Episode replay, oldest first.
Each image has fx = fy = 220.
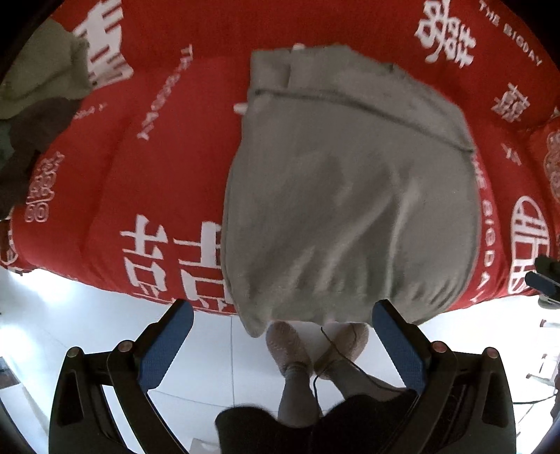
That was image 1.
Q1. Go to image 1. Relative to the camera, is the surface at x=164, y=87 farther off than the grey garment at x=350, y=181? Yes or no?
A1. yes

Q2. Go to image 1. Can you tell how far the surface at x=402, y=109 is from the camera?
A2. about 0.273 meters

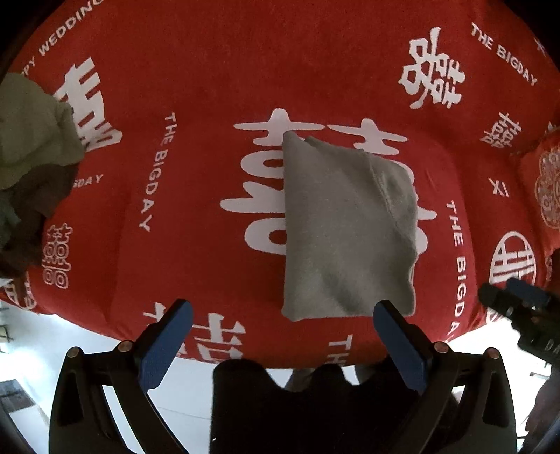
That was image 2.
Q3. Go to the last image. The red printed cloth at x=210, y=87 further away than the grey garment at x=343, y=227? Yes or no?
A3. yes

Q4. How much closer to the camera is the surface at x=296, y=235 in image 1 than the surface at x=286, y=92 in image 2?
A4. 0.107 meters

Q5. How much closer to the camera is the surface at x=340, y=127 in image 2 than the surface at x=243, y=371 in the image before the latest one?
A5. 0.337 meters

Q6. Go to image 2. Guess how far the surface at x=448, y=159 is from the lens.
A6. about 0.392 meters

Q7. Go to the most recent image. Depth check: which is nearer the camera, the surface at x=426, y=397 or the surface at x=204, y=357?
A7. the surface at x=426, y=397

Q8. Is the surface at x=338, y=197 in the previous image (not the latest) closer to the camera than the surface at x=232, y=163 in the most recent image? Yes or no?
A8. yes

